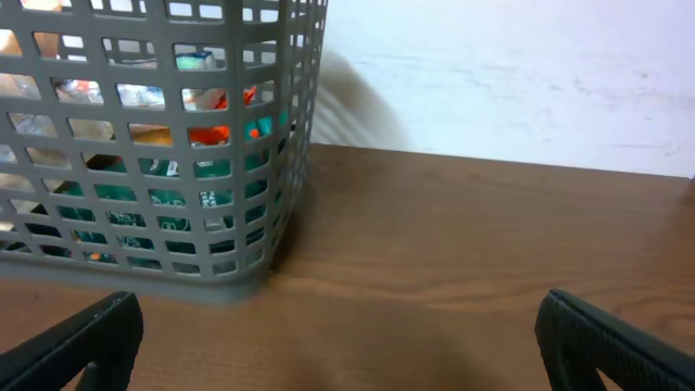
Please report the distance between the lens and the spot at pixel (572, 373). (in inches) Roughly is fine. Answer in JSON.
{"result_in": 3}

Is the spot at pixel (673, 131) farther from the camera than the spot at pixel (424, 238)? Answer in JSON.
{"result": true}

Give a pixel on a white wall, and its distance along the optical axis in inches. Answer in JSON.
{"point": [509, 77], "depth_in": 22}

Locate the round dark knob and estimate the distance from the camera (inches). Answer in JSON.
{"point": null, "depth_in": null}

